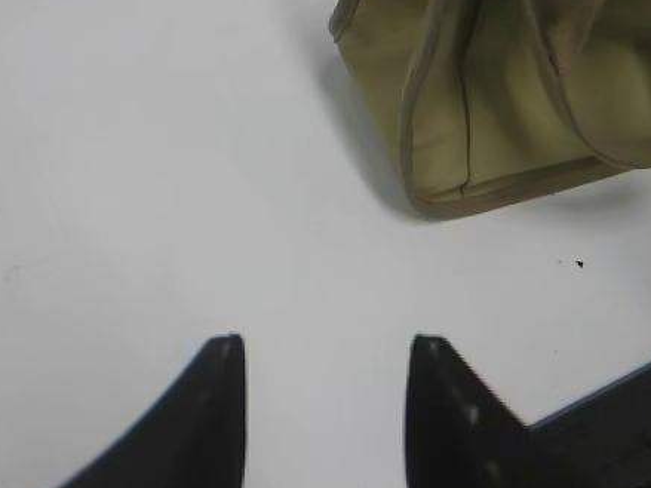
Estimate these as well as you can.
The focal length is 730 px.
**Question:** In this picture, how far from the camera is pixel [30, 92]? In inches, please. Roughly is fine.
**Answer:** It's roughly 18 in from the lens.

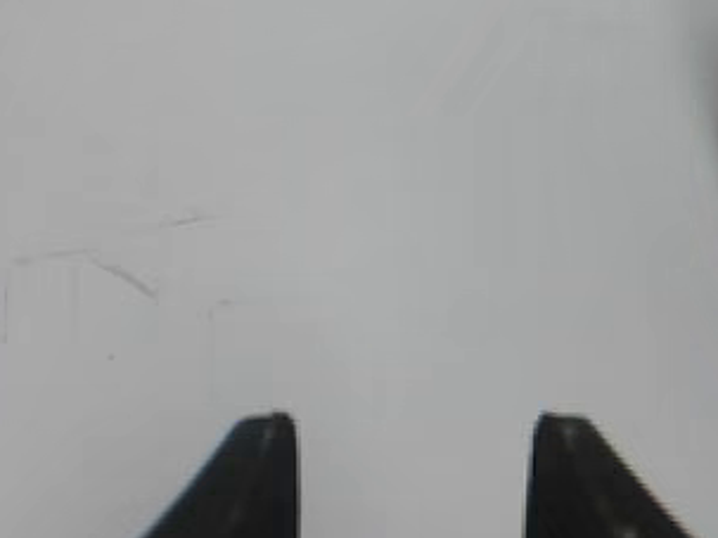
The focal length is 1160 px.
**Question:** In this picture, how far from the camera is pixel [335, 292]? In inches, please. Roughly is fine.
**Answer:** It's roughly 17 in from the lens.

